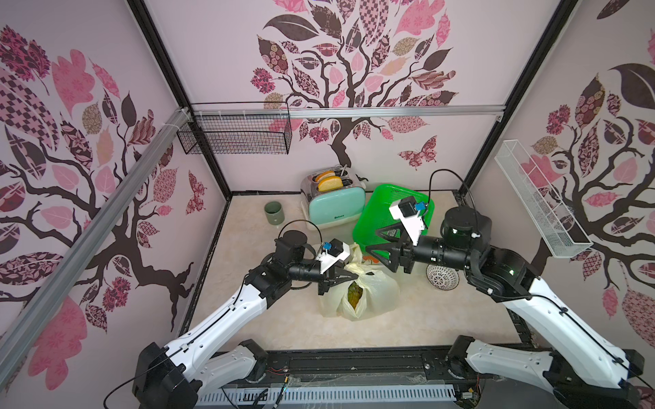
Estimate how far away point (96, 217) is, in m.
0.572
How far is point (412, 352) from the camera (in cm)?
78.7
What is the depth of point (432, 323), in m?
0.838
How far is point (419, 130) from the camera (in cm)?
102.2
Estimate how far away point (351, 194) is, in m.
0.987
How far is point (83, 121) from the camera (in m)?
0.556
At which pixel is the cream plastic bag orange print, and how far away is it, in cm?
(380, 291), 65.5 cm
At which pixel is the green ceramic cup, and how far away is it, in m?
(274, 211), 1.063 m
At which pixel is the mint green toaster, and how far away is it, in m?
(321, 209), 0.977 m
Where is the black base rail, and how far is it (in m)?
(330, 368), 0.763 m
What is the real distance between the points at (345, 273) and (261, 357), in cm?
31.4
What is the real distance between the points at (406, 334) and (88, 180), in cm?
96.4
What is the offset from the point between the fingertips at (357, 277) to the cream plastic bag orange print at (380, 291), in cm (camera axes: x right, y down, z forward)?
6.2, 3.7, 0.0
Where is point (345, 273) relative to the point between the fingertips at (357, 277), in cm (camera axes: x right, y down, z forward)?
-3.2, -1.7, -2.8
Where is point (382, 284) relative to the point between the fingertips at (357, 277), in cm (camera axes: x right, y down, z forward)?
6.6, 1.9, -0.2
